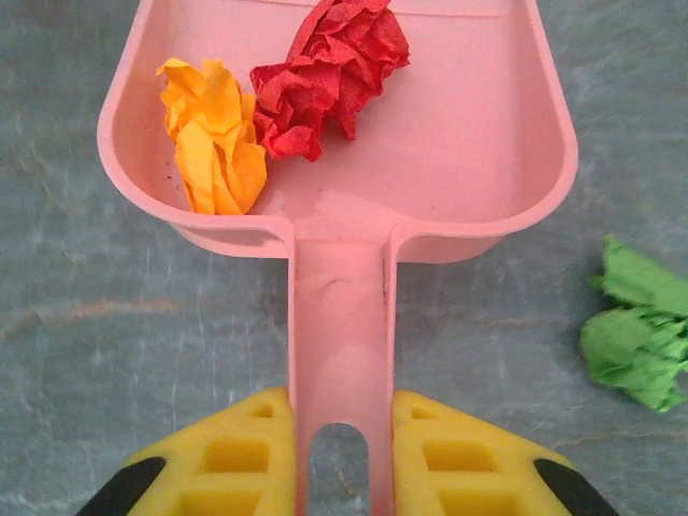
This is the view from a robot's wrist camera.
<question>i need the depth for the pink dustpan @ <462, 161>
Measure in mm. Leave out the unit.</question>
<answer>147</answer>
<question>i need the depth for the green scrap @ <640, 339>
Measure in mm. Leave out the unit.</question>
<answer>170</answer>
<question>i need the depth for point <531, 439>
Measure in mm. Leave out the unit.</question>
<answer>181</answer>
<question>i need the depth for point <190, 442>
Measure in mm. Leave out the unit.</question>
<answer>68</answer>
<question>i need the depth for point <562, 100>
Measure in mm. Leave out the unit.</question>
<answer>129</answer>
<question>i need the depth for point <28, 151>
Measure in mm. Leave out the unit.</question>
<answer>246</answer>
